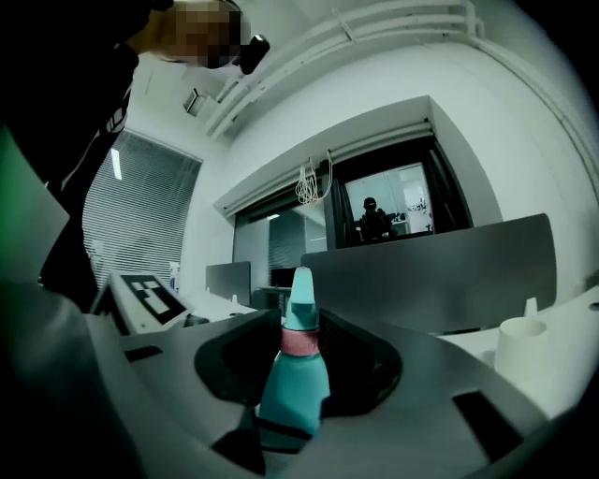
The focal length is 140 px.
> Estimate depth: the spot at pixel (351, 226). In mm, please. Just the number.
1006
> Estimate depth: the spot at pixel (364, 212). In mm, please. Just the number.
1041
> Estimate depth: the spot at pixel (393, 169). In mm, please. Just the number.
901
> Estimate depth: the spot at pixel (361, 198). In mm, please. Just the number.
1065
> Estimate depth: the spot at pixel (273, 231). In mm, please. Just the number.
1550
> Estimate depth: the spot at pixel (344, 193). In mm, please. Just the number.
1056
